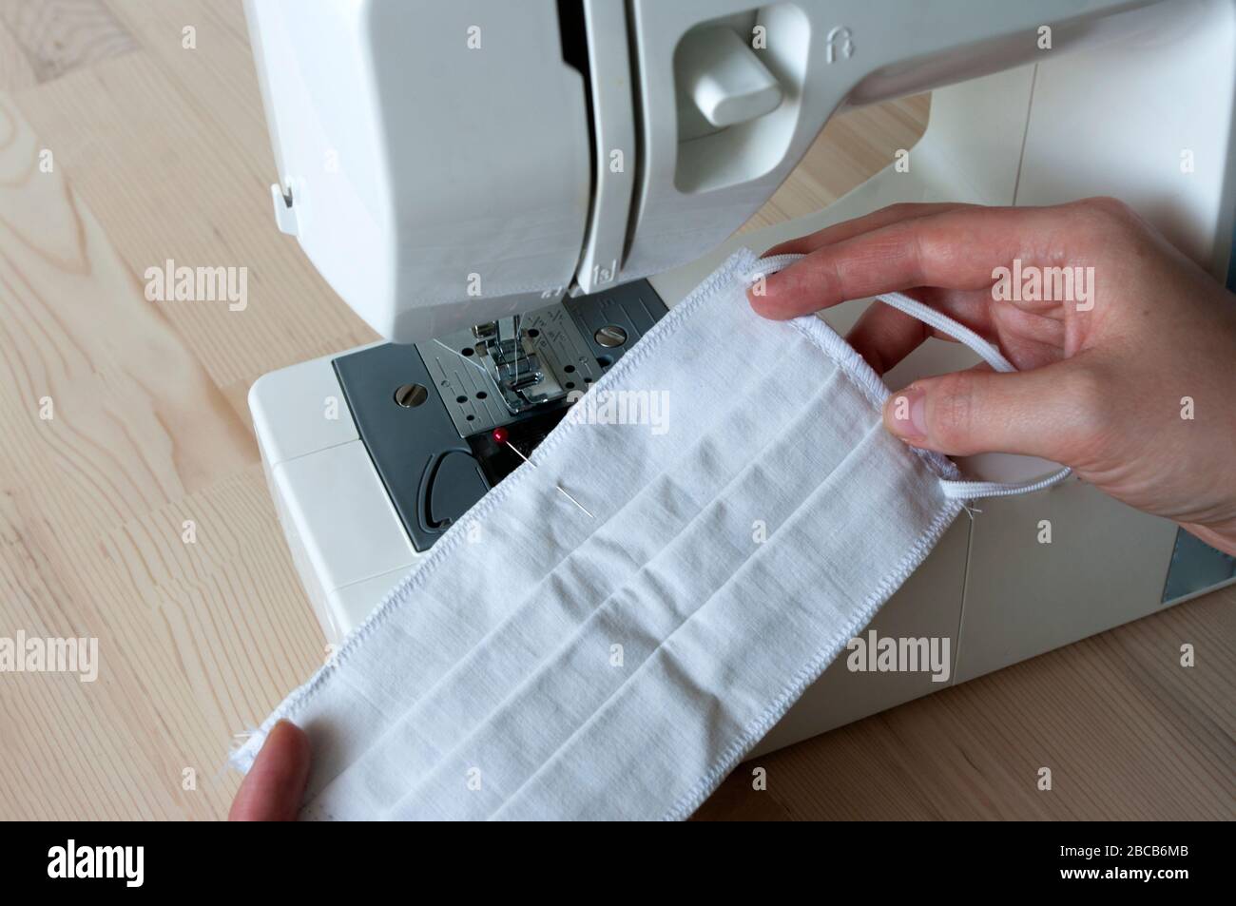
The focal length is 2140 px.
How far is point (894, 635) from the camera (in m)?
0.638
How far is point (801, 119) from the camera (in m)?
0.549
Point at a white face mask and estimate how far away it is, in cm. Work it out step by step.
Position in the image: (641, 585)
Endpoints: (307, 814), (975, 337)
Size in pixels = √((975 − 307)² + (814 − 337)²) = 821 px
Actual size ≈ 22.8 cm
Distance = focal length × actual size / size in pixels = 2140 × 22.8 / 821 = 59.4 cm
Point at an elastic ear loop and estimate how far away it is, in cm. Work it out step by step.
Position in the image: (959, 337)
Endpoints: (801, 255), (1041, 490)
Size in pixels = √((1041 − 801)² + (490 − 255)²) = 336 px
Actual size ≈ 9.8 cm
Distance = focal length × actual size / size in pixels = 2140 × 9.8 / 336 = 62.4 cm
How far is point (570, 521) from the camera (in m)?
0.606
